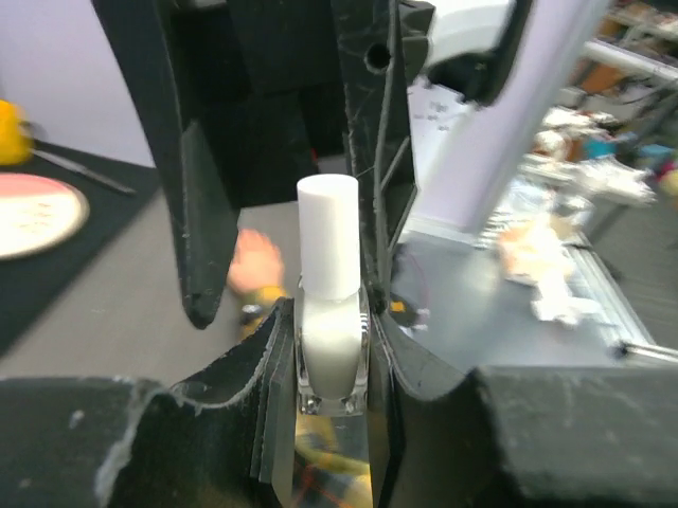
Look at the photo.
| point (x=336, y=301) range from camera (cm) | 11.0 |
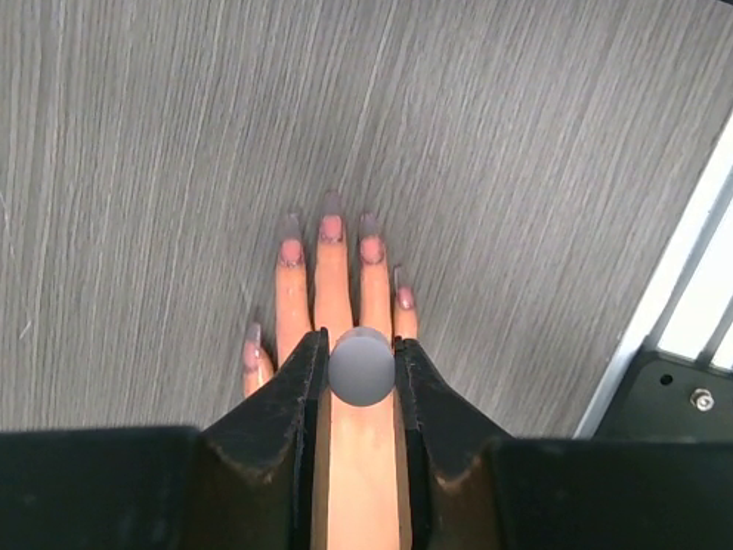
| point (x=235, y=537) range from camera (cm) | 4.9 |
